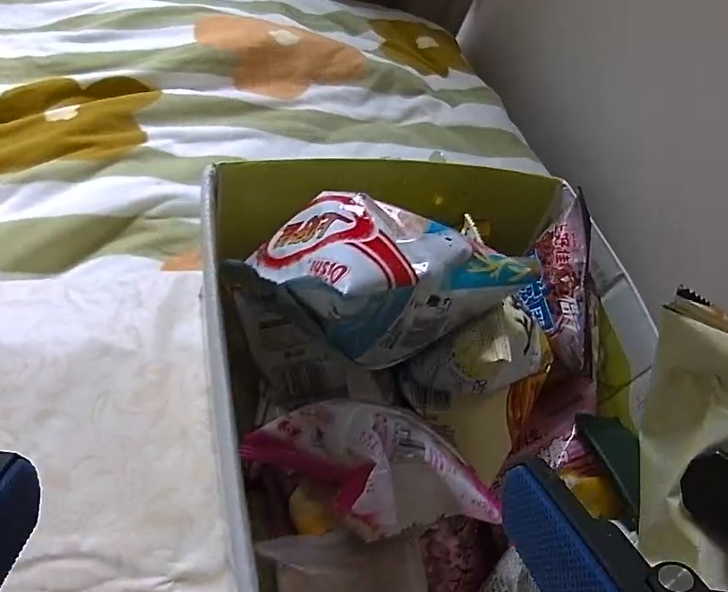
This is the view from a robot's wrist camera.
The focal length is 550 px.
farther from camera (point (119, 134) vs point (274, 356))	point (119, 134)
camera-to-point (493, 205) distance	41.9 centimeters
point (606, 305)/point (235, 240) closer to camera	point (235, 240)
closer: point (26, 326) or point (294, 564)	point (294, 564)
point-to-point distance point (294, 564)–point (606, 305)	28.2 centimeters
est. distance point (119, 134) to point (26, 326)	49.6 centimeters
